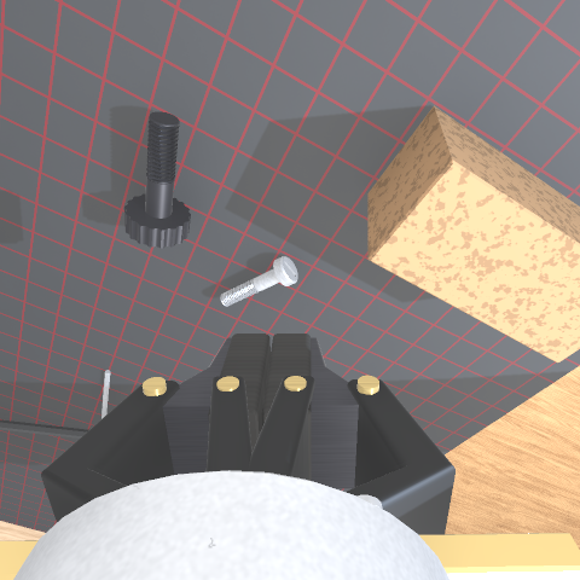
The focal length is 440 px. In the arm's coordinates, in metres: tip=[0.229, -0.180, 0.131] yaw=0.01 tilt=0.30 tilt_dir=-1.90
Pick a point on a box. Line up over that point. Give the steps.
Box: pixel (499, 242)
Going straight down, the gripper lands at: (313, 183)
Gap right in the picture ≈ 0.070 m
Gap up in the picture ≈ 0.007 m, ignoring height (the point only appears below the landing spot because of the viewpoint)
Picture right, in the arm's axes = (cos(yaw), sin(yaw)) = (cos(0.01), sin(0.01)) = (1.000, 0.010)
Picture up, in the arm's axes = (-sin(yaw), cos(yaw)) = (-0.010, 1.000)
Move = gap right × picture right + gap up × picture up = 0.070 × (1.000, 0.010) + 0.007 × (-0.010, 1.000) = (0.070, 0.008) m
Goal = tip + move = (0.229, -0.180) + (0.070, 0.008) = (0.299, -0.172) m
Distance to move = √(0.070² + 0.008²) = 0.070 m
Lined up before moving (within 0.02 m)? 0.070 ≥ 0.02, so no
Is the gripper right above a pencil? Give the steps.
Pencil: pixel (32, 428)
Going straight down, the gripper lands at: (313, 183)
Gap right in the picture ≈ -0.227 m
Gap up in the picture ≈ -0.226 m
Picture right, in the arm's axes = (cos(yaw), sin(yaw)) = (cos(0.01), sin(0.01)) = (1.000, 0.010)
Picture up, in the arm's axes = (-sin(yaw), cos(yaw)) = (-0.010, 1.000)
Move = gap right × picture right + gap up × picture up = -0.227 × (1.000, 0.010) + (-0.226) × (-0.010, 1.000) = (-0.225, -0.228) m
Goal = tip + move = (0.229, -0.180) + (-0.225, -0.228) = (0.004, -0.408) m
Distance to move = √((-0.225)² + (-0.228)²) = 0.320 m
Lined up (within 0.02 m)? 0.320 ≥ 0.02, so no
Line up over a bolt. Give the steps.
Bolt: pixel (268, 278)
Going straight down, the gripper lands at: (313, 183)
Gap right in the picture ≈ -0.021 m
Gap up in the picture ≈ -0.050 m
Picture right, in the arm's axes = (cos(yaw), sin(yaw)) = (cos(0.01), sin(0.01)) = (1.000, 0.010)
Picture up, in the arm's axes = (-sin(yaw), cos(yaw)) = (-0.010, 1.000)
Move = gap right × picture right + gap up × picture up = -0.021 × (1.000, 0.010) + (-0.050) × (-0.010, 1.000) = (-0.021, -0.050) m
Goal = tip + move = (0.229, -0.180) + (-0.021, -0.050) = (0.208, -0.230) m
Distance to move = √((-0.021)² + (-0.050)²) = 0.054 m
Lined up before moving (within 0.02 m)? 0.054 ≥ 0.02, so no
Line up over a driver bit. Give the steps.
Driver bit: pixel (105, 393)
Going straight down, the gripper lands at: (313, 183)
Gap right in the picture ≈ -0.151 m
Gap up in the picture ≈ -0.173 m
Picture right, in the arm's axes = (cos(yaw), sin(yaw)) = (cos(0.01), sin(0.01)) = (1.000, 0.010)
Picture up, in the arm's axes = (-sin(yaw), cos(yaw)) = (-0.010, 1.000)
Move = gap right × picture right + gap up × picture up = -0.151 × (1.000, 0.010) + (-0.173) × (-0.010, 1.000) = (-0.149, -0.175) m
Goal = tip + move = (0.229, -0.180) + (-0.149, -0.175) = (0.080, -0.355) m
Distance to move = √((-0.149)² + (-0.175)²) = 0.230 m
Lined up before moving (within 0.02 m)? 0.230 ≥ 0.02, so no
